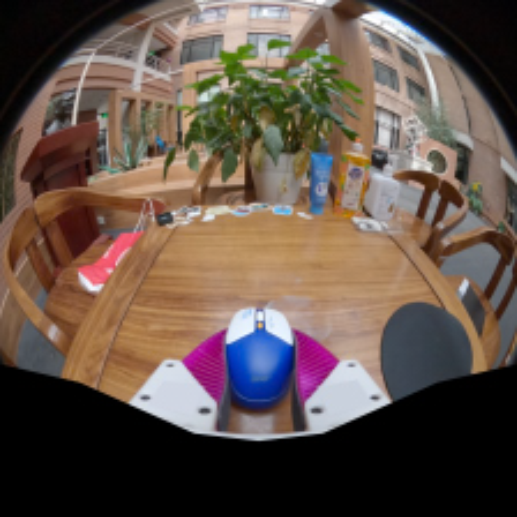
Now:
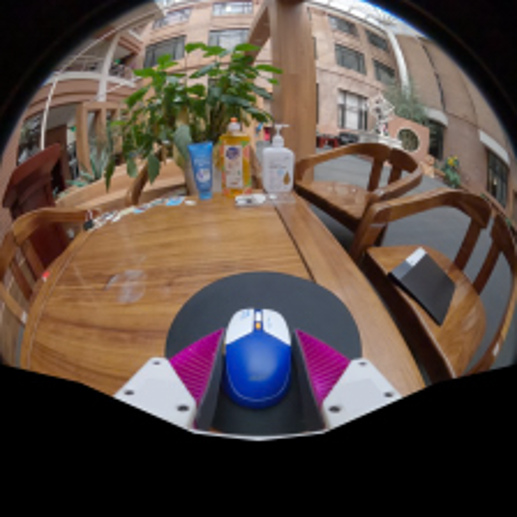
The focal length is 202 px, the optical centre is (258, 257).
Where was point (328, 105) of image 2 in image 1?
hidden
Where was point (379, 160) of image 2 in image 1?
[429, 189]
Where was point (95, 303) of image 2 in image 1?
hidden
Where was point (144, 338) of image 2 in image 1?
hidden
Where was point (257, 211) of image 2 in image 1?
[377, 237]
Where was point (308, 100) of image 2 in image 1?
[366, 119]
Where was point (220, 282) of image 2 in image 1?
[399, 313]
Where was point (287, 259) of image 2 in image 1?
[426, 291]
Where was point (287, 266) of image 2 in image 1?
[429, 297]
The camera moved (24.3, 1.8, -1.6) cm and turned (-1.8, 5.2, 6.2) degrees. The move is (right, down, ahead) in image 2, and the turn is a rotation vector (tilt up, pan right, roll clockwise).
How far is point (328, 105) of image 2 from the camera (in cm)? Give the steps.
Same point in image 1: hidden, so can't triangulate
Depth ~ 548.3 cm
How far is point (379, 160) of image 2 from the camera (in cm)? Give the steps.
Same point in image 1: (429, 189)
Lens distortion: too large to triangulate
Depth ~ 106.0 cm
